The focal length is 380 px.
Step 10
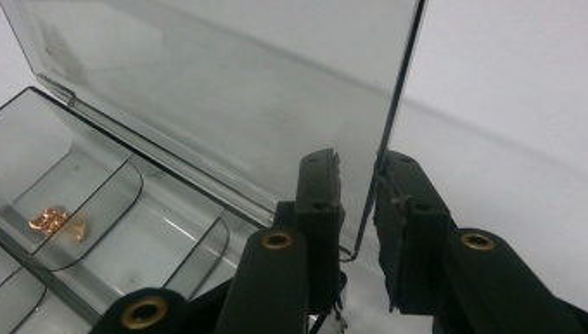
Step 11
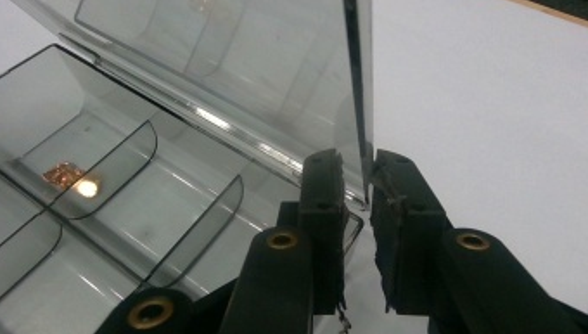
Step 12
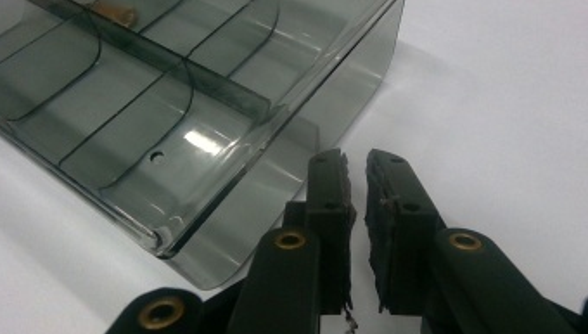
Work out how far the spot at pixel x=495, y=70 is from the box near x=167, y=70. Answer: 14.9 centimetres.
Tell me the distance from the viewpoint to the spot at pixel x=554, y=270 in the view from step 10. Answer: 15.7 centimetres.
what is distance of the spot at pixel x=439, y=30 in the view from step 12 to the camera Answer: 18.6 centimetres.
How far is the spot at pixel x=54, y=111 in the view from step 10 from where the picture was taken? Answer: 20.2 centimetres.
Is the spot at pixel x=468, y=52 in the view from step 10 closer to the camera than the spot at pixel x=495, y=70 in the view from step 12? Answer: No.
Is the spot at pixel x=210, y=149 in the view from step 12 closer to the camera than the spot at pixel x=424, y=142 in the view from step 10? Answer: Yes.
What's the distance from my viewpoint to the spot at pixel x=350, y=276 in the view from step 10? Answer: 16.6 centimetres.
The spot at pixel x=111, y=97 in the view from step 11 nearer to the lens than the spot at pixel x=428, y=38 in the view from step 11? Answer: Yes.
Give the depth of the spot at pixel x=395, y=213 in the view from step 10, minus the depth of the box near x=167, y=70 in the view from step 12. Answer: -8.4 centimetres.
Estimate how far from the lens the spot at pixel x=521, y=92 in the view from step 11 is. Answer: 23.9 centimetres.
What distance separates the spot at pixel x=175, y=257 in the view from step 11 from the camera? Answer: 15.7 centimetres.
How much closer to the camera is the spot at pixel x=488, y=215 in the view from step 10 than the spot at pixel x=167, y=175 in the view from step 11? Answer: 2.9 centimetres.
